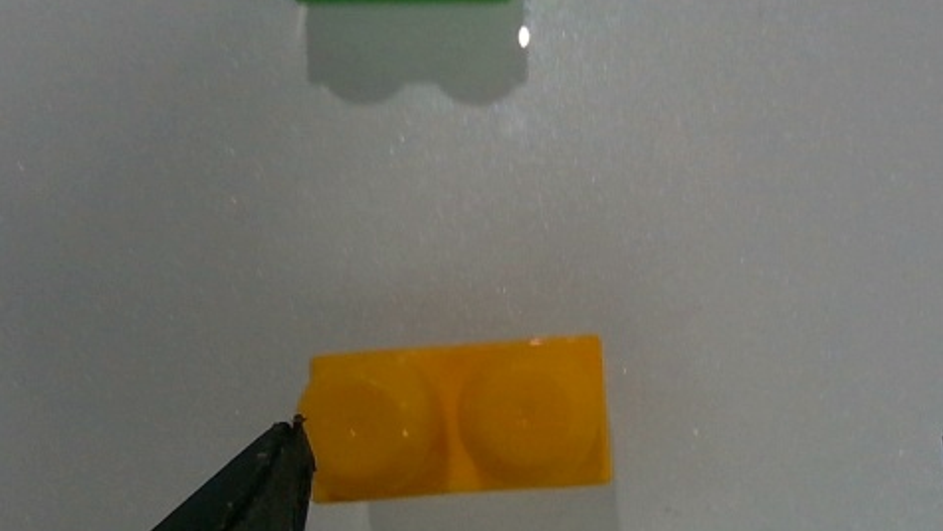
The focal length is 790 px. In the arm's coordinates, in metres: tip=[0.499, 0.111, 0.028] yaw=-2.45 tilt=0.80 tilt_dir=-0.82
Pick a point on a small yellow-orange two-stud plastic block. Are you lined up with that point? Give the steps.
Small yellow-orange two-stud plastic block: at (460, 421)
Spot straight below the gripper: (589, 428)
Offset right in the picture ≈ -0.025 m
Offset up in the picture ≈ 0.001 m
Picture right, in the arm's axes = (cos(yaw), sin(yaw)) = (cos(-2.45), sin(-2.45)) = (-0.770, -0.638)
Picture up, in the arm's axes = (-sin(yaw), cos(yaw)) = (0.638, -0.770)
Move = offset right · picture right + offset up · picture up = -0.025 · (-0.770, -0.638) + 0.001 · (0.638, -0.770) = (0.020, 0.015) m
Target = tip + move = (0.499, 0.111) + (0.020, 0.015) = (0.519, 0.126) m
Distance to move = √(0.020² + 0.015²) = 0.025 m
Lined up (within 0.02 m)? 0.025 ≥ 0.02, so no
